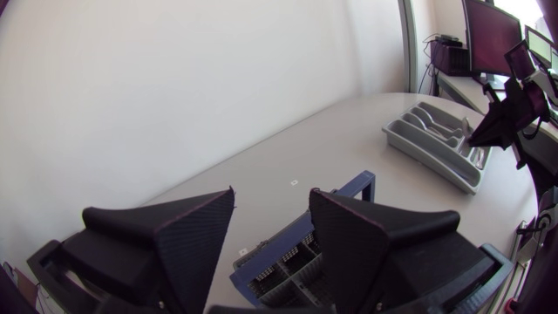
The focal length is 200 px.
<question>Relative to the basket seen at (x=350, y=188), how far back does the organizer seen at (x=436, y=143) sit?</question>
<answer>about 20.8 cm</answer>
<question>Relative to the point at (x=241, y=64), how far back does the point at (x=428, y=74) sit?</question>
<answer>about 42.8 cm</answer>
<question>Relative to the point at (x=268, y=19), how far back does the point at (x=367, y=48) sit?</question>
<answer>about 26.1 cm</answer>
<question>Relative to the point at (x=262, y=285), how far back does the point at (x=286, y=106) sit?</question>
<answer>about 51.3 cm</answer>
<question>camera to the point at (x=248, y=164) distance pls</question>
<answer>about 66.2 cm</answer>
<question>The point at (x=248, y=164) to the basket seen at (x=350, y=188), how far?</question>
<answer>about 48.0 cm</answer>
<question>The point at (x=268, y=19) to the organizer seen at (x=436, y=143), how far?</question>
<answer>about 67.0 cm</answer>
